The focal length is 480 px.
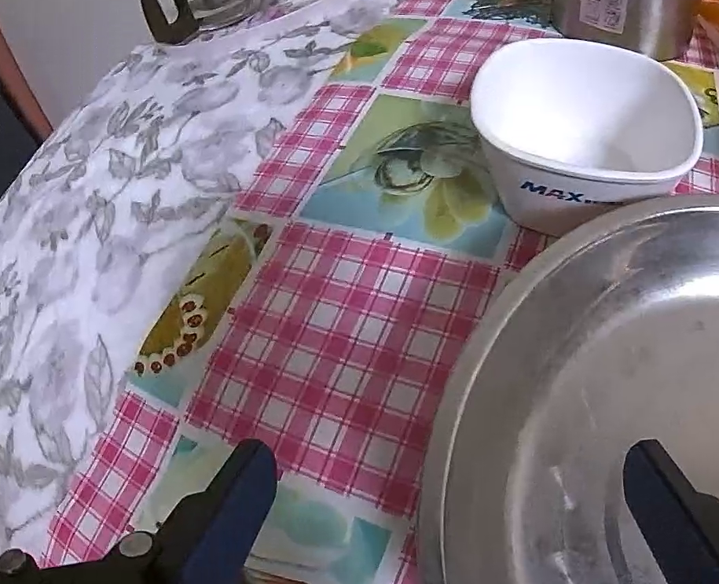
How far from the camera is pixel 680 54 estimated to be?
0.295m

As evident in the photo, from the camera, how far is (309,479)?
7.68 inches

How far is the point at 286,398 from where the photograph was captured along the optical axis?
8.57 inches

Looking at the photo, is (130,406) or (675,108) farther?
(130,406)

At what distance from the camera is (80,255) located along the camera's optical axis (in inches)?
12.39

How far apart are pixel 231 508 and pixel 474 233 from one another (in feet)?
0.629

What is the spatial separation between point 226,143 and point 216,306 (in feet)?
0.461

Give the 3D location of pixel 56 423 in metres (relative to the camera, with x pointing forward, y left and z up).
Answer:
(0.244, 0.188, -0.074)

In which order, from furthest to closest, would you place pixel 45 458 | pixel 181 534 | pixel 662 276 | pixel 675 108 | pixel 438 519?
pixel 45 458
pixel 675 108
pixel 662 276
pixel 438 519
pixel 181 534

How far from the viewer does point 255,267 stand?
263 mm

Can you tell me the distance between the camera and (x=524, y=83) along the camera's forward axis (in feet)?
0.776

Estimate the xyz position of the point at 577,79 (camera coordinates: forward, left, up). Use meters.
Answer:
(0.232, -0.117, 0.122)

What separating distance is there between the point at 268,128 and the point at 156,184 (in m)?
0.092

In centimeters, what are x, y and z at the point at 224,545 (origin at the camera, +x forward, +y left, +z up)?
(8.1, 2.8, -4.7)

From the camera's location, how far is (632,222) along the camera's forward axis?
0.156 metres

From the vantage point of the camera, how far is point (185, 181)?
12.72 inches

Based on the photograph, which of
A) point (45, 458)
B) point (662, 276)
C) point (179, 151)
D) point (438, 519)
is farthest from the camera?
point (179, 151)

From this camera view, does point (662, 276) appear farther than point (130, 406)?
No

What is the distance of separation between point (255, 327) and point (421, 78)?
21.0 cm

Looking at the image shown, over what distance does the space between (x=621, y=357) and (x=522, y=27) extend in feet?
1.045

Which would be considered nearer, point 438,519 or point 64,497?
point 438,519

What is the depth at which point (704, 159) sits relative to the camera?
0.235 metres

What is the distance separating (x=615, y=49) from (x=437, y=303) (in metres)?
0.172
